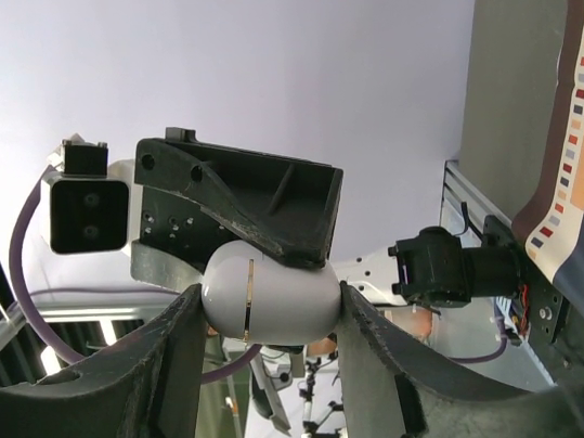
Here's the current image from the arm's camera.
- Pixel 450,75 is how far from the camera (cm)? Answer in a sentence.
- From where the picture was taken, pixel 450,75 is about 71.1 centimeters away.
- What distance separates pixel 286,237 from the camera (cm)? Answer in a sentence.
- Seen from the camera, pixel 286,237 lies at a depth of 14.0 centimeters.
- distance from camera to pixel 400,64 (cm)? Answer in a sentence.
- The range from the camera to pixel 400,64 is 70.8 centimeters.
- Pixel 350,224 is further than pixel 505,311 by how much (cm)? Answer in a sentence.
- Seen from the camera, pixel 350,224 lies further off than pixel 505,311 by about 26.6 centimeters.
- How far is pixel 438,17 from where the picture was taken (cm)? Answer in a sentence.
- The distance from the camera to pixel 438,17 is 67.7 centimeters.
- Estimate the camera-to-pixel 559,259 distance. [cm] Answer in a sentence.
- In camera coordinates, pixel 559,259 has a depth of 42.5 centimeters.
